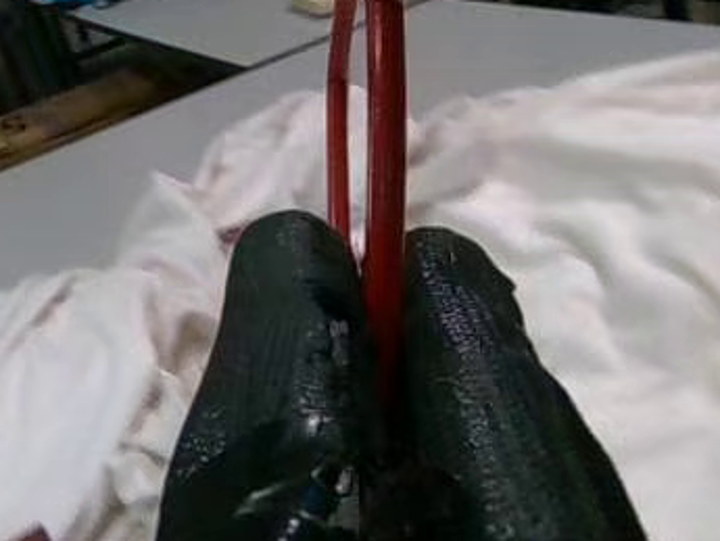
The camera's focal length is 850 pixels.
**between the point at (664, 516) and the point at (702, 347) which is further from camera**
The point at (702, 347).

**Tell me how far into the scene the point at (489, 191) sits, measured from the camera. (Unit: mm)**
404 mm.

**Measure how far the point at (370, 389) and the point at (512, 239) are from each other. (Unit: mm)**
318 mm.

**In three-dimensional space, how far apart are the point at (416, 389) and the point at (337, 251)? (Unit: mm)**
17 mm.

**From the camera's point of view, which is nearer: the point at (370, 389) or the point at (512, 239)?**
The point at (370, 389).

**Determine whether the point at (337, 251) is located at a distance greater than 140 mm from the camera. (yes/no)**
No.

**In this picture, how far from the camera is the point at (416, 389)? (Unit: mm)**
73 mm.

